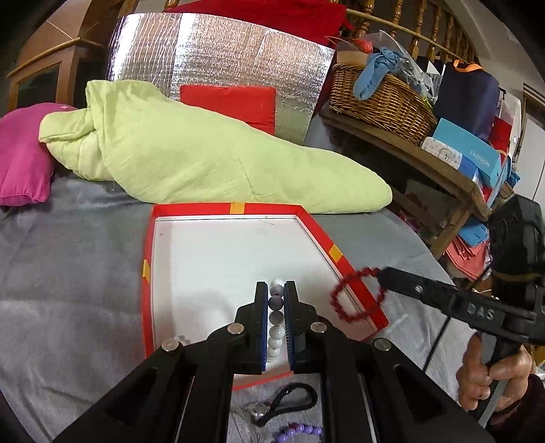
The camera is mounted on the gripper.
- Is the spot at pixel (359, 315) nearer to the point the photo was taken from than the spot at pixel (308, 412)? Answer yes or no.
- No
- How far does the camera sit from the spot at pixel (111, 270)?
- Roughly 21.1 cm.
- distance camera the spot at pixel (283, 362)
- Its depth is about 18.5 cm.
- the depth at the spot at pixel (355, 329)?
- Its depth is about 23.4 cm.
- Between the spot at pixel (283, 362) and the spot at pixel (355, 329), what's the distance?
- roughly 10.7 cm
